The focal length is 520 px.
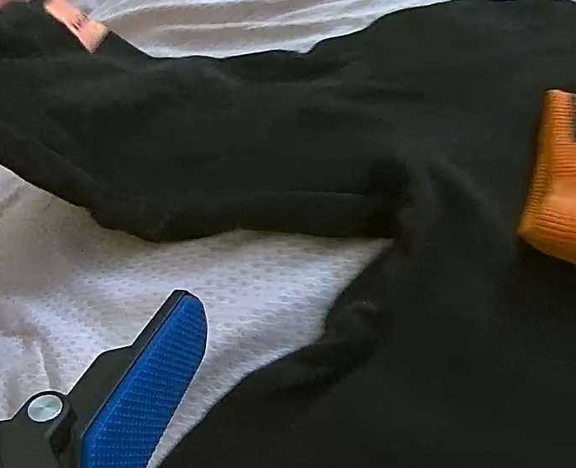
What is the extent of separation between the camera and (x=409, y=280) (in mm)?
167

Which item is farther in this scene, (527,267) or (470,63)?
(470,63)

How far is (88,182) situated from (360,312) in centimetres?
14.5

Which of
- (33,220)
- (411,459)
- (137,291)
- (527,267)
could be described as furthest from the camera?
(33,220)

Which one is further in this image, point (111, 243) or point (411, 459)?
point (111, 243)

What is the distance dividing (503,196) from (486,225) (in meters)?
0.016

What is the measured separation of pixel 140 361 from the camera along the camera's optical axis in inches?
3.85

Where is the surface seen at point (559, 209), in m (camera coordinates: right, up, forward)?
(0.090, 0.007, 0.156)

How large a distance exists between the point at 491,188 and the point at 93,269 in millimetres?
184

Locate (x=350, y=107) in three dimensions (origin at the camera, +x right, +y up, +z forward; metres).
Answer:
(0.027, 0.056, 0.225)

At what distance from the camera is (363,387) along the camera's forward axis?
6.02 inches

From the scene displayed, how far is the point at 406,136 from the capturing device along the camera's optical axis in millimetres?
198

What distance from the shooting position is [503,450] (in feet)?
0.423

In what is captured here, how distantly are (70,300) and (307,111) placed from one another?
146 mm

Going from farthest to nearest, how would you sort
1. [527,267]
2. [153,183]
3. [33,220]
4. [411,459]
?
[33,220] > [153,183] > [527,267] > [411,459]

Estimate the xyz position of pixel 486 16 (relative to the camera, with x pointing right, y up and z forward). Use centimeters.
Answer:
(10.0, 11.2, 23.6)

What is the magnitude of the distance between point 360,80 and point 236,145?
6.7cm

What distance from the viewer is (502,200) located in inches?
6.95

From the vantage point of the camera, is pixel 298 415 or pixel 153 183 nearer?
pixel 298 415

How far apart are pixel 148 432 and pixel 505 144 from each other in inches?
6.63

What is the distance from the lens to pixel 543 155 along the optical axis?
18.4cm

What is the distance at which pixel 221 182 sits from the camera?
230 millimetres

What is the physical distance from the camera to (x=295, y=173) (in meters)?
0.213
